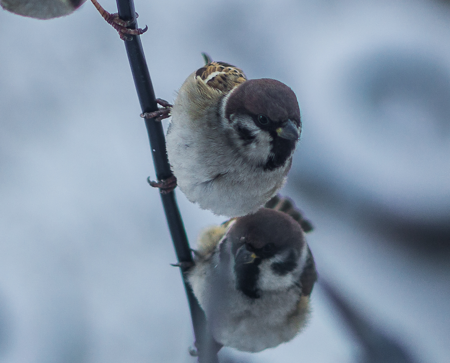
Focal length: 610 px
The Euclidean distance from the bird perched on branch at (232, 138) to the point at (286, 254) measures 5.6 cm.
The distance of the point at (214, 307) from the point at (232, 210) is about 4.2 cm.
Looking through the camera, the bird perched on branch at (232, 138) is about 24.7 cm away.
The point at (232, 210) lies at roughly 26.2 cm from the camera.
Relative to the camera, the point at (286, 254) sits at a depth of 26.0 cm.
